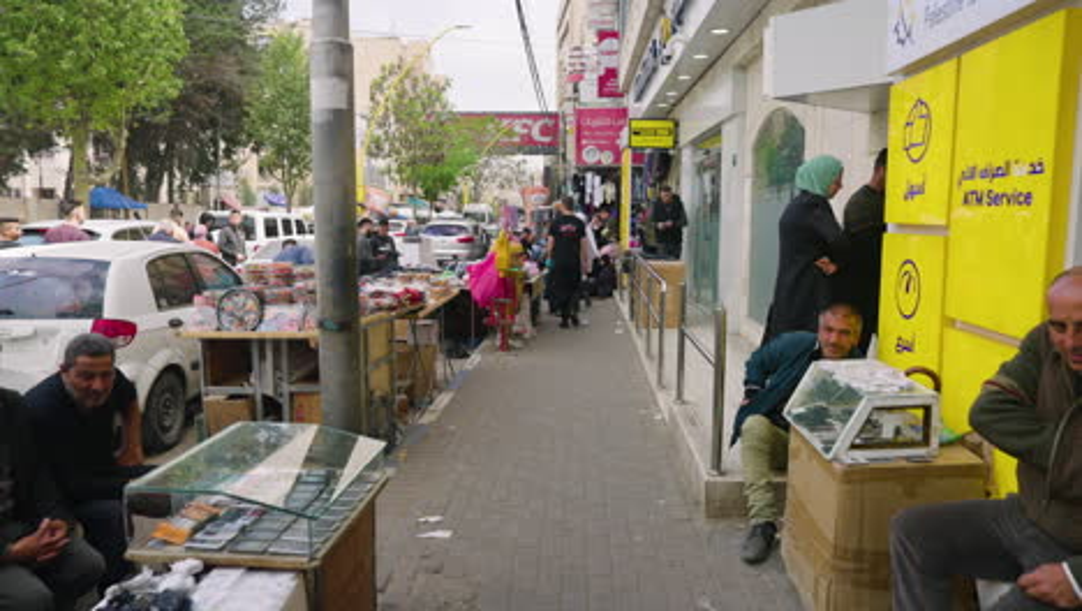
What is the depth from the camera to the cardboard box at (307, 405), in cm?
604.7
